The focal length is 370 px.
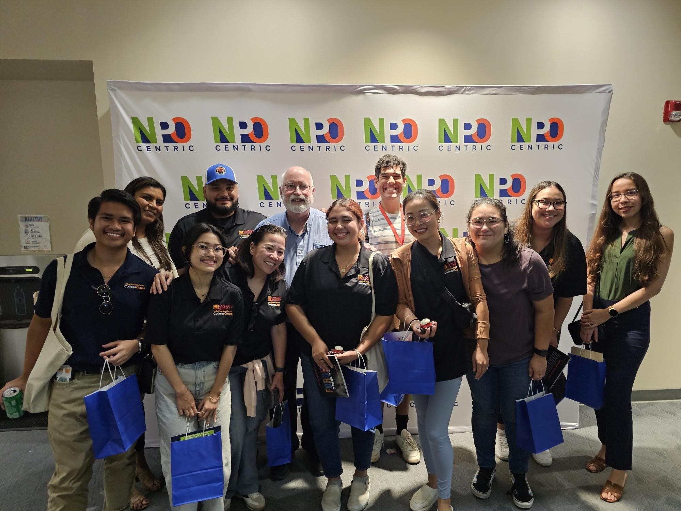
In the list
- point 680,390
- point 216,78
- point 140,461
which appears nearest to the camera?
point 140,461

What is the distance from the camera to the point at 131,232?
74.2 inches

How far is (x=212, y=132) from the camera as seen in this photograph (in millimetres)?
2898

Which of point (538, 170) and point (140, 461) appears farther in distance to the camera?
point (538, 170)

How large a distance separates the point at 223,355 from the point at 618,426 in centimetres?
242

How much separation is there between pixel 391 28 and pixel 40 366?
3304 mm

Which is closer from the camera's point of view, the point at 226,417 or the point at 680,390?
the point at 226,417

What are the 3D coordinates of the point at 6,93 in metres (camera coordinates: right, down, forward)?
(-2.98, -1.45, 3.33)

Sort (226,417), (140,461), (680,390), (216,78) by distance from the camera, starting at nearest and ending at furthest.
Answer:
(226,417) → (140,461) → (216,78) → (680,390)

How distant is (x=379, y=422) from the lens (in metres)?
2.00

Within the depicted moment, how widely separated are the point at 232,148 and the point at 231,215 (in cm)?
67

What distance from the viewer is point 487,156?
122 inches

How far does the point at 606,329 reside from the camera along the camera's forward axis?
2.38 metres

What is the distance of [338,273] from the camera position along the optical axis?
2.02 meters

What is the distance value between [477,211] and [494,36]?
80.7 inches

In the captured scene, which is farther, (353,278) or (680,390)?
(680,390)

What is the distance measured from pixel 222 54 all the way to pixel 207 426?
8.88ft

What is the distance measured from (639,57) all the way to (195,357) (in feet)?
14.0

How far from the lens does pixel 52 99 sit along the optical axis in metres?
3.37

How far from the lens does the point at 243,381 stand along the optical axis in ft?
7.13

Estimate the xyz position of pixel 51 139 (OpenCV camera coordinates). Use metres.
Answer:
(-2.64, -1.06, 3.42)

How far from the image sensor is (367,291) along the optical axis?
2008 millimetres

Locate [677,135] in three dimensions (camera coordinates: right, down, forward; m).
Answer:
(3.05, -1.09, 3.37)
